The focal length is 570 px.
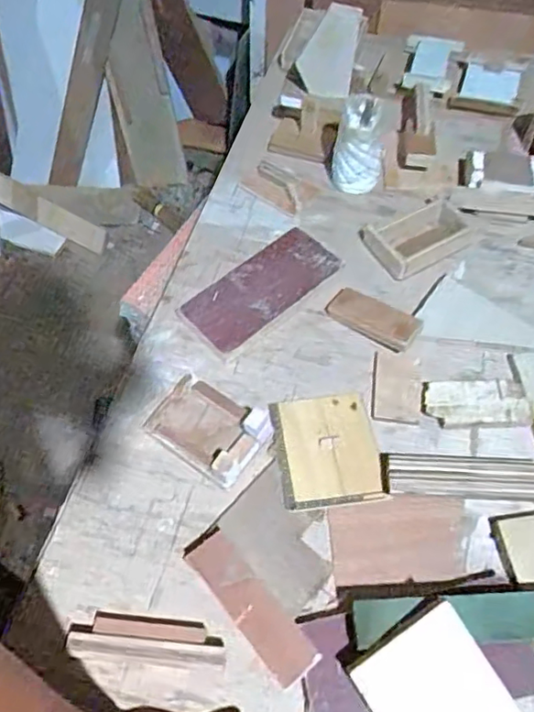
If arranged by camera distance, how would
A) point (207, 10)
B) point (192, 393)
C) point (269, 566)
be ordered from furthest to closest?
1. point (207, 10)
2. point (192, 393)
3. point (269, 566)

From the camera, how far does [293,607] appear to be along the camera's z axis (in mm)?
509

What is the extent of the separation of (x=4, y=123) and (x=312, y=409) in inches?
76.16

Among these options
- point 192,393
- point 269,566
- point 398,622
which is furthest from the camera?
point 192,393

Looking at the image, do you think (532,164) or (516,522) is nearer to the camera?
(516,522)

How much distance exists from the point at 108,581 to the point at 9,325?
1316mm

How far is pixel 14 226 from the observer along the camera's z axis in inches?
70.08

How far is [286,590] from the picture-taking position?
51.5cm

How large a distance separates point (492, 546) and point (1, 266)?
1.686 m

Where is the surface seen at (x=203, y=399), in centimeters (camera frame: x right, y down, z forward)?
(-6.6, 4.6, 60.5)

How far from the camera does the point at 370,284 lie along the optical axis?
710mm

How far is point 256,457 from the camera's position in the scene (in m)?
0.582

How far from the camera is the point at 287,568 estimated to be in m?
0.525

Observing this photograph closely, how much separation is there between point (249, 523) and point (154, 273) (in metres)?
0.448

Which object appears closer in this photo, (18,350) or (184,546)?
(184,546)

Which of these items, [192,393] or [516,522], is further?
[192,393]

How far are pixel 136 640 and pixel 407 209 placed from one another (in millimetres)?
593

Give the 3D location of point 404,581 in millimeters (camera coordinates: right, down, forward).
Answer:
(127, 207, 528)

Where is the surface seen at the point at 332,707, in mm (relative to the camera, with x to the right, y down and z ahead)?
(52, 280, 458)

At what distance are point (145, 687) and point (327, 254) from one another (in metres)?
0.492

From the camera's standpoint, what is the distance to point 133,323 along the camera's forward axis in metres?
0.824

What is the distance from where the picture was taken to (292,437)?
587mm

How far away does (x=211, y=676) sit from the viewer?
1.606 ft
